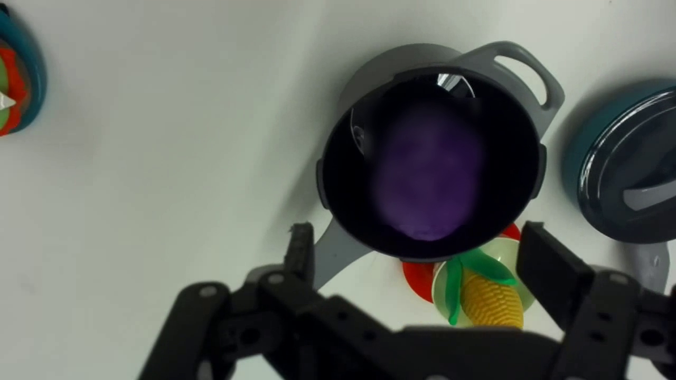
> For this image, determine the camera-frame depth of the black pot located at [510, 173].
Close to 212 millimeters.
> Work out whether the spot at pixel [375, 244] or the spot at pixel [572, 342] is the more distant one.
That's the spot at pixel [375, 244].
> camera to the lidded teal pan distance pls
It's roughly 245 millimeters from the lens.
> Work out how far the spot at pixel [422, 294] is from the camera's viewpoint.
Approximately 300 millimeters.
